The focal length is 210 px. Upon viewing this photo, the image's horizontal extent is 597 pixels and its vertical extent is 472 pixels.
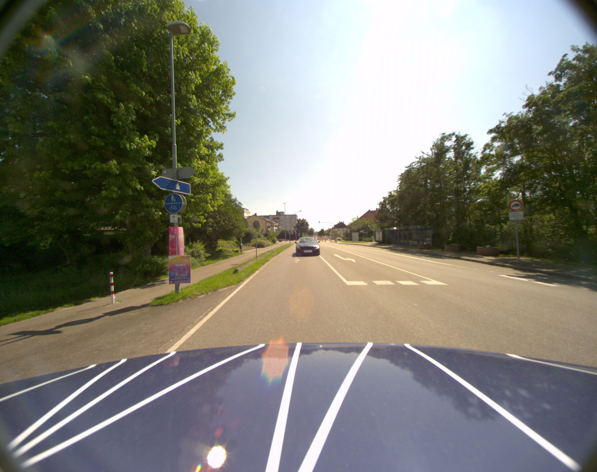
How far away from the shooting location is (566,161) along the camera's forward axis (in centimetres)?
1091

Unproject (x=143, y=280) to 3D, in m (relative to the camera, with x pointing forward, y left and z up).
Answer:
(10.50, 7.81, -2.10)

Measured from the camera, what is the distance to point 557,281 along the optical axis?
7799 mm

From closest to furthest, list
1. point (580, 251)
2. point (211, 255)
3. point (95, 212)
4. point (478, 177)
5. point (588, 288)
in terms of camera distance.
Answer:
point (588, 288)
point (95, 212)
point (580, 251)
point (211, 255)
point (478, 177)

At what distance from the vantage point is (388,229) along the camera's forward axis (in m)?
34.4

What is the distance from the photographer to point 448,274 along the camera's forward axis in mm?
9137

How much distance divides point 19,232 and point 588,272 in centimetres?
2420

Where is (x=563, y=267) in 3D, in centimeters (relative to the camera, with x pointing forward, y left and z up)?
(994, -1249, -140)

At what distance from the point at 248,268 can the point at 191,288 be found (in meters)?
3.38

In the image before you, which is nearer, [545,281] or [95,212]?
[545,281]

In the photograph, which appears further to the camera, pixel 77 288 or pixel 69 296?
pixel 77 288

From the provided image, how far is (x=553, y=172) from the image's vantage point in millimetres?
10581

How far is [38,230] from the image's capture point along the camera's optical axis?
881cm

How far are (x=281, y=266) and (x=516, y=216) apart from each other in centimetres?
1253

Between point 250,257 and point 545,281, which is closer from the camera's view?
point 545,281

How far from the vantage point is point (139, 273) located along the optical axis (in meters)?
10.2

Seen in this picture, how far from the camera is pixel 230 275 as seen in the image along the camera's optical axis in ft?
30.5

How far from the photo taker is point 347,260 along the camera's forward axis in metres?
13.8

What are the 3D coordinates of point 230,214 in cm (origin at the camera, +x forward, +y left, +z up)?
(2000, 656, 223)

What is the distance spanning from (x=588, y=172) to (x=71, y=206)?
71.5 feet

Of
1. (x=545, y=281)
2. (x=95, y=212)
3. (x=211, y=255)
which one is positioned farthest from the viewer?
(x=211, y=255)

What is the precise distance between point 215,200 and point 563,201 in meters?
19.1

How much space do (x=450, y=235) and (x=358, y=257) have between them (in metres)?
11.4
